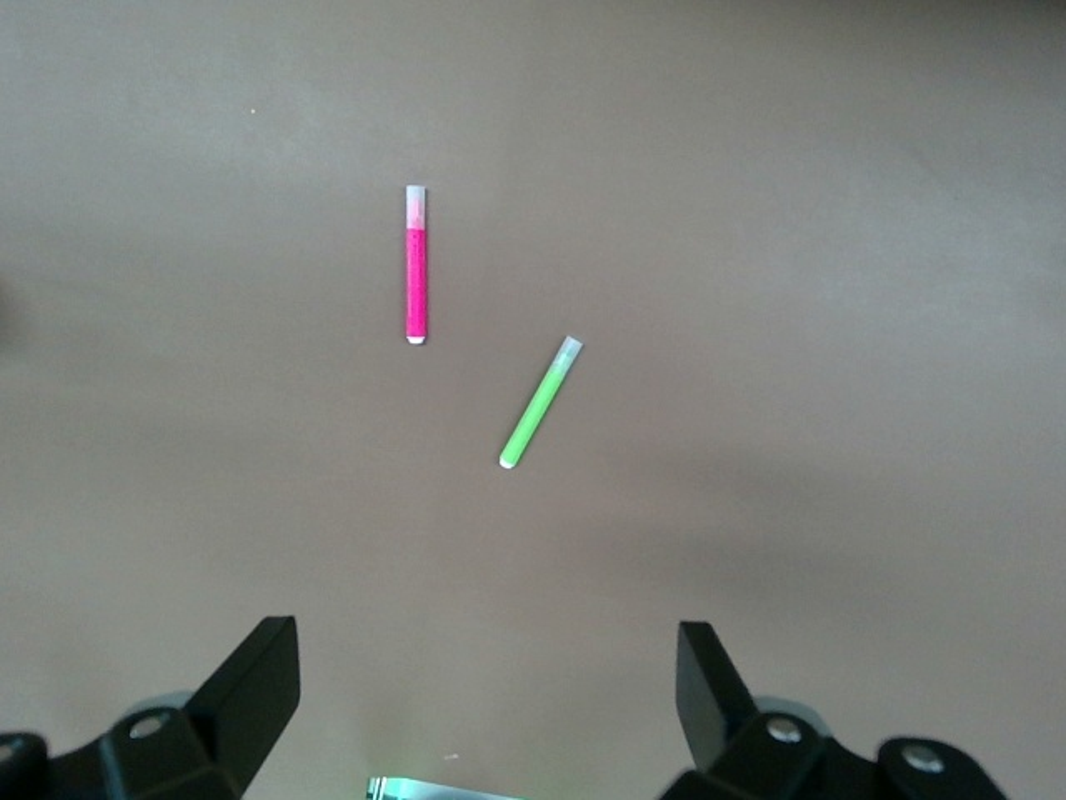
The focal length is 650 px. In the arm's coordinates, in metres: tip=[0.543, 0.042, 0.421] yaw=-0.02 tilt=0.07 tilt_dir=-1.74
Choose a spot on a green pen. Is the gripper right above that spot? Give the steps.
Green pen: at (540, 404)
Going straight down, the gripper lands at: (525, 383)
Error right in the picture ≈ 0.013 m
Error up in the picture ≈ -0.018 m
Picture right, in the arm's axes = (cos(yaw), sin(yaw)) = (cos(-0.02), sin(-0.02)) = (1.000, -0.020)
Picture up, in the arm's axes = (-sin(yaw), cos(yaw)) = (0.020, 1.000)
Move = error right × picture right + error up × picture up = 0.013 × (1.000, -0.020) + (-0.018) × (0.020, 1.000) = (0.013, -0.018) m
Goal = tip + move = (0.543, 0.042) + (0.013, -0.018) = (0.556, 0.024) m
Distance to move = √(0.013² + (-0.018)²) = 0.022 m
Lined up (within 0.02 m)? 0.022 ≥ 0.02, so no
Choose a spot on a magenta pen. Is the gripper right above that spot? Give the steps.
Magenta pen: at (417, 267)
Going straight down, the gripper lands at: (525, 383)
Error right in the picture ≈ -0.092 m
Error up in the picture ≈ 0.103 m
Picture right, in the arm's axes = (cos(yaw), sin(yaw)) = (cos(-0.02), sin(-0.02)) = (1.000, -0.020)
Picture up, in the arm's axes = (-sin(yaw), cos(yaw)) = (0.020, 1.000)
Move = error right × picture right + error up × picture up = -0.092 × (1.000, -0.020) + 0.103 × (0.020, 1.000) = (-0.090, 0.105) m
Goal = tip + move = (0.543, 0.042) + (-0.090, 0.105) = (0.453, 0.147) m
Distance to move = √((-0.090)² + 0.105²) = 0.138 m
Lined up (within 0.02 m)? 0.138 ≥ 0.02, so no
